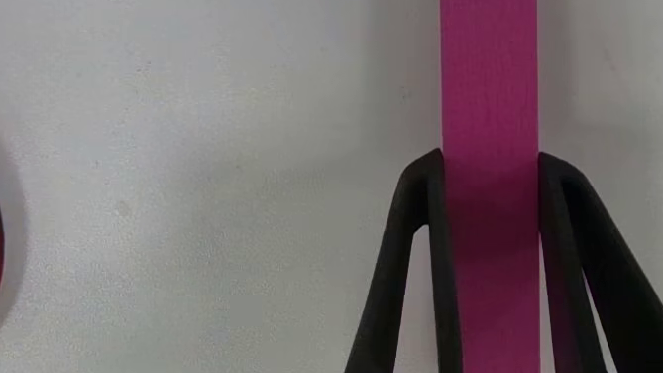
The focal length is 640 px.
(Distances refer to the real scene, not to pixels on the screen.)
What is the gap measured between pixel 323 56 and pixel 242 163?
0.028 metres

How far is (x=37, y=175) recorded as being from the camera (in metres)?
0.142

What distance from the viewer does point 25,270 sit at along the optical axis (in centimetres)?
14.4

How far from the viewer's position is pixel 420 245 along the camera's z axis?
0.441ft

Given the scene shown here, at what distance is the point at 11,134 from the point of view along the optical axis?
141 millimetres

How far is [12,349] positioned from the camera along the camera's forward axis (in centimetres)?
14.7

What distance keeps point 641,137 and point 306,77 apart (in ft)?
0.235

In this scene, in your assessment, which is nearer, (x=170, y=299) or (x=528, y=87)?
(x=528, y=87)

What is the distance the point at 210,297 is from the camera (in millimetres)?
141

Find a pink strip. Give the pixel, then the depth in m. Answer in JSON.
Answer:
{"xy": [488, 99], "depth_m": 0.111}

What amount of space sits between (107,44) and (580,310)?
0.104 m

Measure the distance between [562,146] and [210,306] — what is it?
0.269ft

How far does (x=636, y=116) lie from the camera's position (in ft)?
0.417

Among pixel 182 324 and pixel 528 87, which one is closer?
pixel 528 87

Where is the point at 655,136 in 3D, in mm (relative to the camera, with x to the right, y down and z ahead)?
(69, -11, 127)

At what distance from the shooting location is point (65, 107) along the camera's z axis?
0.457 feet

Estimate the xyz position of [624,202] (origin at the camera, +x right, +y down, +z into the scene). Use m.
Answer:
(0.063, 0.003, 0.130)
